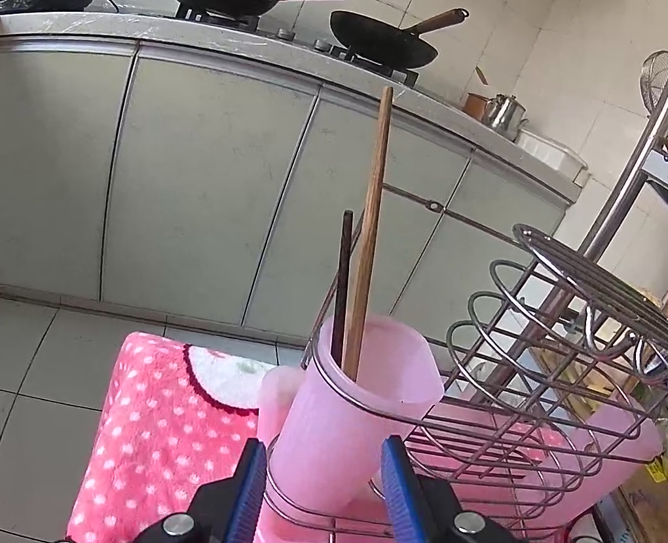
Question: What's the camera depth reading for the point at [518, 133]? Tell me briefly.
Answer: Estimated at 1.183 m.

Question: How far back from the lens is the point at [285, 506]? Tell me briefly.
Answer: Roughly 0.210 m.

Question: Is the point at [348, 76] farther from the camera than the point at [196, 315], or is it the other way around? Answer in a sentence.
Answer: That's the point at [196, 315].

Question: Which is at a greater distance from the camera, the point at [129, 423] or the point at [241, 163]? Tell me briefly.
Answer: Farther: the point at [241, 163]

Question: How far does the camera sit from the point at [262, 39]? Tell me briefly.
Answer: Maybe 0.720 m.

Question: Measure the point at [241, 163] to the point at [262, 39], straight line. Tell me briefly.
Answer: Best guess: 0.282 m.

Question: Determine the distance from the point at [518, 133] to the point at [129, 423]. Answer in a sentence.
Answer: That's roughly 1.326 m.

